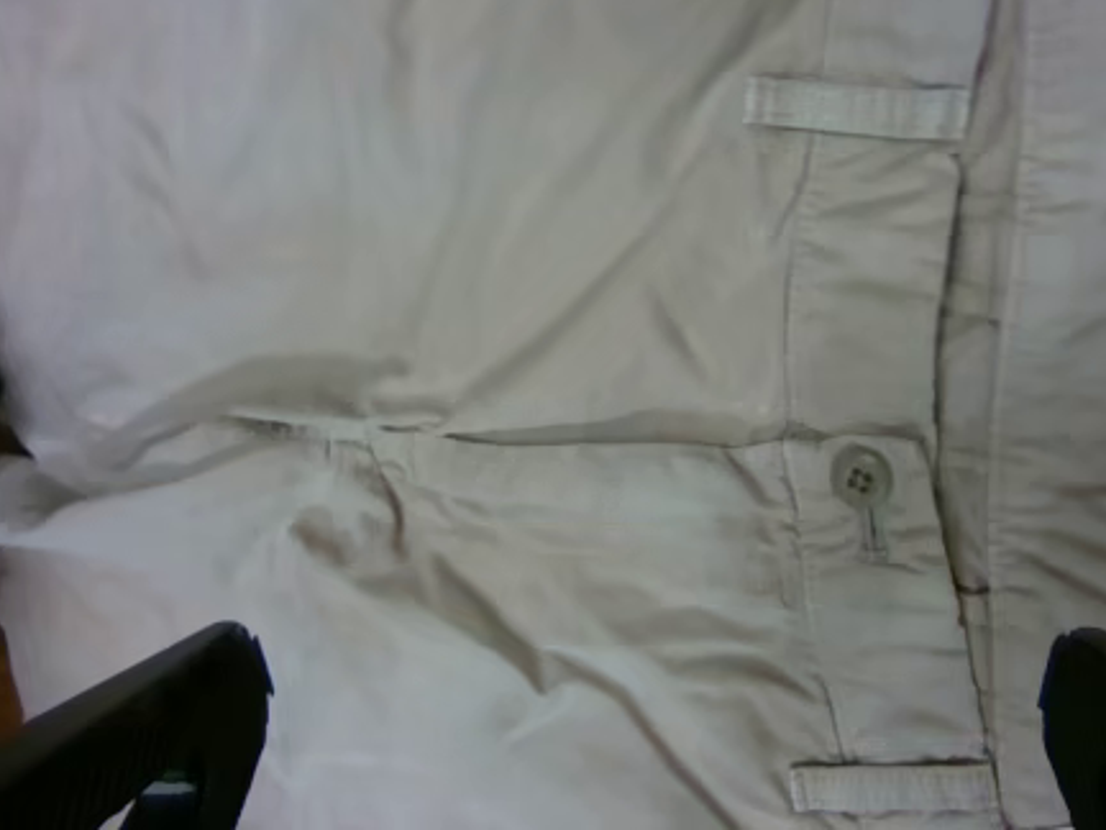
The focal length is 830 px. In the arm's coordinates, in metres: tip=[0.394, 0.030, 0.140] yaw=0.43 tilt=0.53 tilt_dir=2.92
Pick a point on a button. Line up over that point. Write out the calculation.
Button: at (864, 477)
Going straight down, the gripper lands at: (885, 437)
Gap right in the image ≈ -0.005 m
Gap up in the image ≈ -0.012 m
Image right, in the arm's axes = (cos(yaw), sin(yaw)) = (cos(0.43), sin(0.43)) = (0.909, 0.417)
Image up, in the arm's axes = (-sin(yaw), cos(yaw)) = (-0.417, 0.909)
Move = gap right × image right + gap up × image up = -0.005 × (0.909, 0.417) + (-0.012) × (-0.417, 0.909) = (0.000, -0.013) m
Target = tip + move = (0.394, 0.030) + (0.000, -0.013) = (0.394, 0.017) m
Distance to move = √(0.000² + (-0.013)²) = 0.013 m
Lined up to begin with (within 0.02 m)? 0.013 < 0.02, so yes
